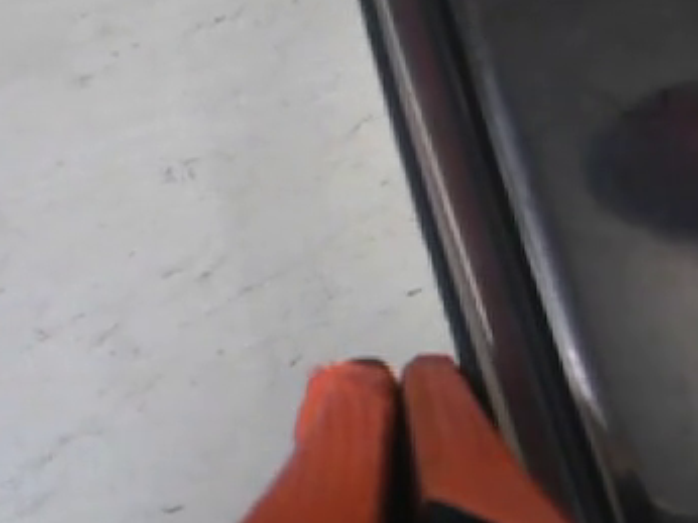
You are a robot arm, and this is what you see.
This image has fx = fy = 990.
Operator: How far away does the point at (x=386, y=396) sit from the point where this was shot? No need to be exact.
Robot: 4 inches
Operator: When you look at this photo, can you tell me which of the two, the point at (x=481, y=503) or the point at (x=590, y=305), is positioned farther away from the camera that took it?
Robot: the point at (x=590, y=305)
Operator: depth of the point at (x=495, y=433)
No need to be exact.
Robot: 4 inches
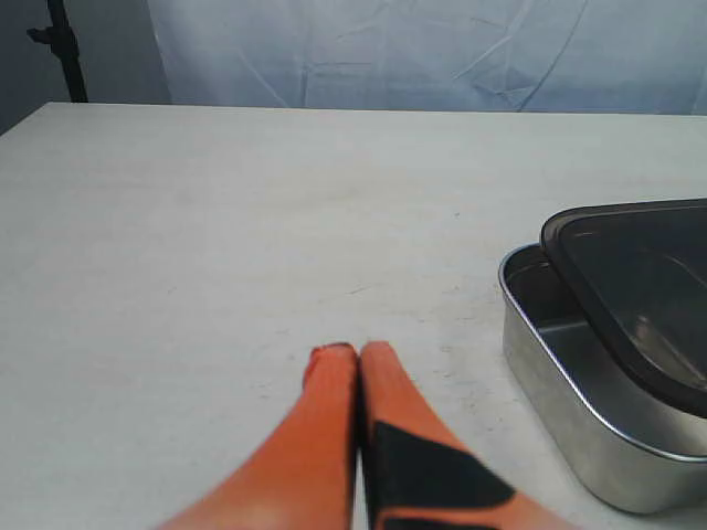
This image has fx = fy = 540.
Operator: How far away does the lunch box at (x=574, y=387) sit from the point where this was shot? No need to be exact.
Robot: 10 inches
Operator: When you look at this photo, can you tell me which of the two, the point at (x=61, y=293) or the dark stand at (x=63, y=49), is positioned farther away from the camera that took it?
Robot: the dark stand at (x=63, y=49)
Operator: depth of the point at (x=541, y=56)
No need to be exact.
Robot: 26 inches
